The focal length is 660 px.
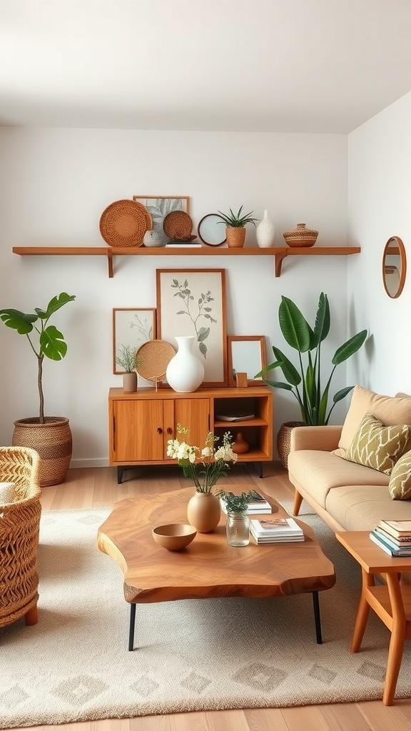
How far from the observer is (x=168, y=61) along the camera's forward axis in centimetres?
358

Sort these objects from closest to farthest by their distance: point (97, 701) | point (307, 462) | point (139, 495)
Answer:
1. point (97, 701)
2. point (307, 462)
3. point (139, 495)

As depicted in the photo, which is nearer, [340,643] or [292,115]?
[340,643]

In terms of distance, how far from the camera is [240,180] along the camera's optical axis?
5191mm

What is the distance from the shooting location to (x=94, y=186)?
5066 mm

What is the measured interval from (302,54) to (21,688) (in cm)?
322

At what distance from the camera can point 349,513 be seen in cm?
301

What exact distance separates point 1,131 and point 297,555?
392cm

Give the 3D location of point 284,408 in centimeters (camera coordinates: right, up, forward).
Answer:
(64, -35, 538)

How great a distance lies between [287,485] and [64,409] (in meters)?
1.82

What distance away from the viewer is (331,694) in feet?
7.32

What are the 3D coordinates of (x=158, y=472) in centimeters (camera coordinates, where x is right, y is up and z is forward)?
(-37, -83, 517)

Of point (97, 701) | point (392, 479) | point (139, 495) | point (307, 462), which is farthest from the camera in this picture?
point (139, 495)

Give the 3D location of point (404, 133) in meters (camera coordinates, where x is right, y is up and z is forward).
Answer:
(1.28, 1.49, 4.25)

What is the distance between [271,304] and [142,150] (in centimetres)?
156

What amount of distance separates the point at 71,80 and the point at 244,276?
2.01m

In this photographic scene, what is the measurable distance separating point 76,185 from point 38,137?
1.46 ft

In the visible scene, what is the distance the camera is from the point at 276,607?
2875mm

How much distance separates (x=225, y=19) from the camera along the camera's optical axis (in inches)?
120

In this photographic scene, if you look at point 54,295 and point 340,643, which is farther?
point 54,295

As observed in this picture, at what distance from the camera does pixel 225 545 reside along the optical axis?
9.01 ft

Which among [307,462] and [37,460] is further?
[307,462]

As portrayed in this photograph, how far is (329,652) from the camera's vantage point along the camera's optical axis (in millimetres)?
2490
